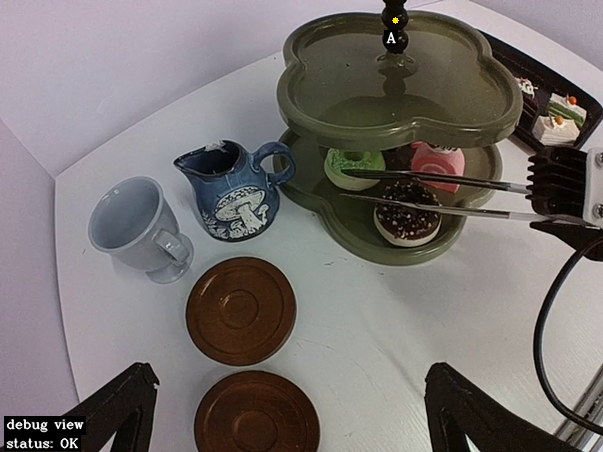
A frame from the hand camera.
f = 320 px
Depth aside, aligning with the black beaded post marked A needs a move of 3.4 in right and 5.7 in up.
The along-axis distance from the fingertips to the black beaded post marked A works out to 8.4 in.
